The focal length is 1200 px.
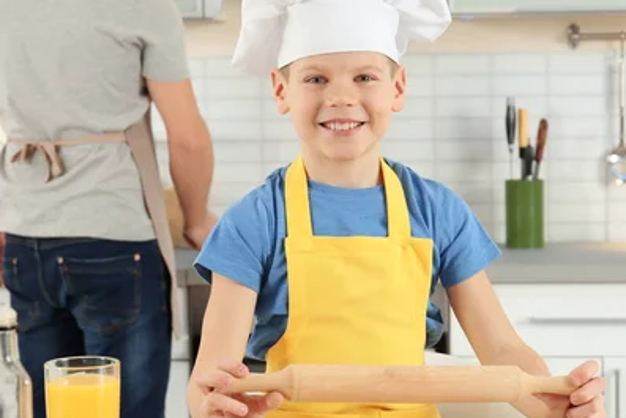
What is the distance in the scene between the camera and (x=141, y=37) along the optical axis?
7.13 feet

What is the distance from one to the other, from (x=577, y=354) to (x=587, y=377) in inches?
54.4

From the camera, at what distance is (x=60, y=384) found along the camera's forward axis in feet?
3.47

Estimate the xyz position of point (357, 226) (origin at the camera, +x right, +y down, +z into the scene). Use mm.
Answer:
(57, 22, 1537)

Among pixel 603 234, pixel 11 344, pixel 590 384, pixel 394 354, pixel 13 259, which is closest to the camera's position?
pixel 11 344

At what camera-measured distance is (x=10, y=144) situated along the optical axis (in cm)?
228

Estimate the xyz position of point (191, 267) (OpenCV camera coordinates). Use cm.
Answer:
(-26, 12, 258)

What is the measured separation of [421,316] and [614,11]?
4.90 feet

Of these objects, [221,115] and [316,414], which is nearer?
[316,414]

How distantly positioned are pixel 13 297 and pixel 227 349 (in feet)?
3.18

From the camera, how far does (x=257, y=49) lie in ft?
5.10

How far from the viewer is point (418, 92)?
309cm

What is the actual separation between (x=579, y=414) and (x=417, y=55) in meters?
1.93

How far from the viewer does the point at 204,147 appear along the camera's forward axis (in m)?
2.33

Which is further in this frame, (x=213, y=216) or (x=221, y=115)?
(x=221, y=115)

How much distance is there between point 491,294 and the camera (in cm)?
158

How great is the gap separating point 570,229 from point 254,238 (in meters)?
1.74

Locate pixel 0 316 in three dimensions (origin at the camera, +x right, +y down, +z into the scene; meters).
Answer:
(-0.23, 0.08, 0.91)

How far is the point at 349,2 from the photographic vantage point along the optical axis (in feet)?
4.85

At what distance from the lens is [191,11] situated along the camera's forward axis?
278 centimetres

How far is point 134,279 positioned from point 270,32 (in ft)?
2.65

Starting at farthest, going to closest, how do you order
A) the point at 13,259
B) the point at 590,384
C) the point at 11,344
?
1. the point at 13,259
2. the point at 590,384
3. the point at 11,344
